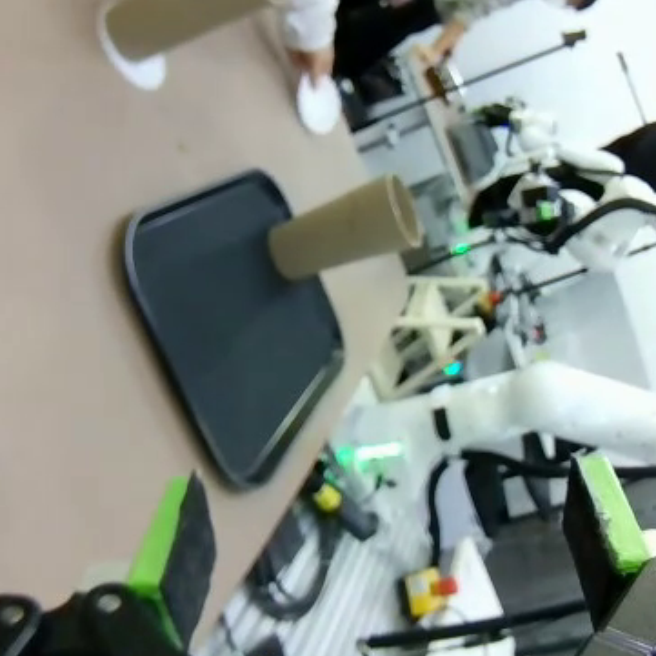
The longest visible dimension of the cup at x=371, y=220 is 17 cm.
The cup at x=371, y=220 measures 7 cm across.
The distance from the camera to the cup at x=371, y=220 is 70 cm.
